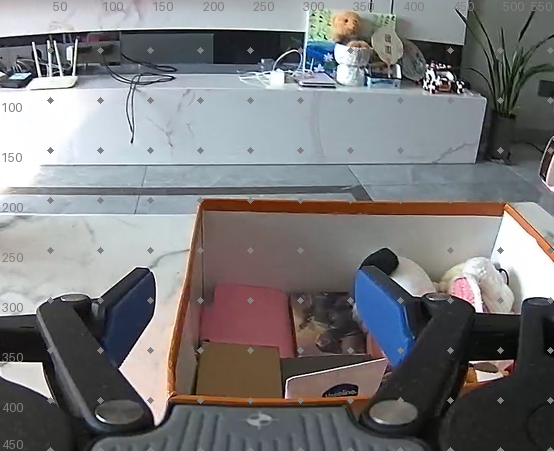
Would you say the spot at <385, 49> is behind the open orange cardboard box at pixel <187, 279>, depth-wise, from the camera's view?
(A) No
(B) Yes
(B) Yes

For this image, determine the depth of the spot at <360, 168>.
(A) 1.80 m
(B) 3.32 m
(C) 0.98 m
(A) 1.80 m

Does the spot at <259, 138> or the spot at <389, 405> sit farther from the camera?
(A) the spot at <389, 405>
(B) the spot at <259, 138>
(B) the spot at <259, 138>

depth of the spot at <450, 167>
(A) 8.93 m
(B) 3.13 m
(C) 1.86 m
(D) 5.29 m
(C) 1.86 m

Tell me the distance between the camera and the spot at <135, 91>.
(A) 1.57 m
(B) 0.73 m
(A) 1.57 m

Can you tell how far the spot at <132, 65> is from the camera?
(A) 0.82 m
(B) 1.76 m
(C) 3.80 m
(B) 1.76 m

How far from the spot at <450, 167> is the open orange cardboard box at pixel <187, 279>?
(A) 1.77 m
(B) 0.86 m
(A) 1.77 m

